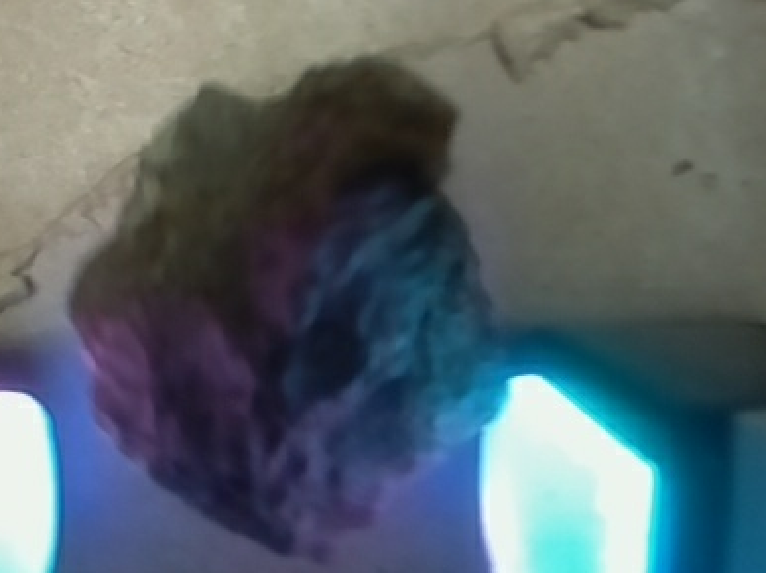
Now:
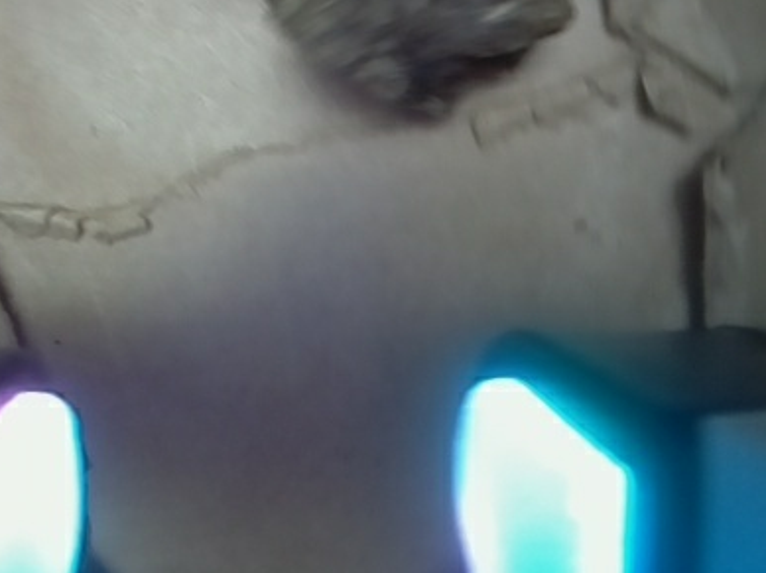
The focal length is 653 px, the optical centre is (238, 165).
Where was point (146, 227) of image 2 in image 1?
[28, 289]
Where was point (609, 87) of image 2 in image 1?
out of view
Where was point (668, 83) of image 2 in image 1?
out of view
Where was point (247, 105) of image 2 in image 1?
[148, 76]
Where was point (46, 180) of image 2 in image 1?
out of view
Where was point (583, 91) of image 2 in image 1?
out of view
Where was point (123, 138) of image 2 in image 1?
out of view
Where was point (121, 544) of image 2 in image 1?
out of view
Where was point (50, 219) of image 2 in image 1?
out of view
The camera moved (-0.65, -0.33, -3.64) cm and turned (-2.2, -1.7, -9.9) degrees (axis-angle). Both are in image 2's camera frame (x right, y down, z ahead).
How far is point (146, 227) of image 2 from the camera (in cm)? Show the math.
Same point in image 1: (28, 289)
Lens distortion: small
Corrected for the turn = (28, 289) rotated by (2.2, 1.7, 9.9) degrees = (34, 227)
Disparity in x = 34 − 146 = -112 px
Pixels from centre = 34 − 238 = -204 px
Depth = (focal length × move right − pixels from centre × move ahead) / disparity = (653 × (-0.65) − (-204) × (-3.64)) / (-112) = (-424.45 − 742.56) / (-112) = -1167.01 / (-112) = 10.4 cm
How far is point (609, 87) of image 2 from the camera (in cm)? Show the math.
Same point in image 1: out of view, so can't triangulate
Depth by eye ≈ 9.4 cm
